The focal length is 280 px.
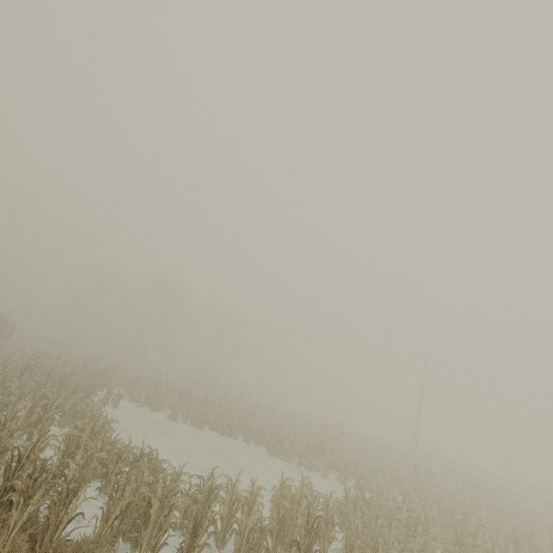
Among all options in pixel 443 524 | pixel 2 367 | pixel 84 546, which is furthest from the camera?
pixel 2 367

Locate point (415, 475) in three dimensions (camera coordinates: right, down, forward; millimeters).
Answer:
(9201, 13213, 18344)

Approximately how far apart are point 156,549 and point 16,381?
10853mm

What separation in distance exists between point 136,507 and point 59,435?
328 cm

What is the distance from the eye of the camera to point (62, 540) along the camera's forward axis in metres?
5.67

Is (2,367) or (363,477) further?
(363,477)

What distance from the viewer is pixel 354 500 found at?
10.6m

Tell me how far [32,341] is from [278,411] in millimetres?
29438

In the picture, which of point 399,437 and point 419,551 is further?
point 399,437

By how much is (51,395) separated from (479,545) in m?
18.6

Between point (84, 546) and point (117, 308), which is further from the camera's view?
point (117, 308)

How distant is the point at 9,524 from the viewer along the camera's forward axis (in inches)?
213

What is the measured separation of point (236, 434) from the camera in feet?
63.2

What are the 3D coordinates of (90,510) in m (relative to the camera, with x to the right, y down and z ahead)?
(-5.61, 7.05, 8.34)

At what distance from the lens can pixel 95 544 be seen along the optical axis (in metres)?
6.04

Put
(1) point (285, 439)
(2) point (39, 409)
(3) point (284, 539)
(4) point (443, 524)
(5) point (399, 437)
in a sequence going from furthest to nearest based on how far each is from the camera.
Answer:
(5) point (399, 437)
(1) point (285, 439)
(4) point (443, 524)
(2) point (39, 409)
(3) point (284, 539)

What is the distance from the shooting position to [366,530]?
901 centimetres

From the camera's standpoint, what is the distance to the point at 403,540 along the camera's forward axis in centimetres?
1105
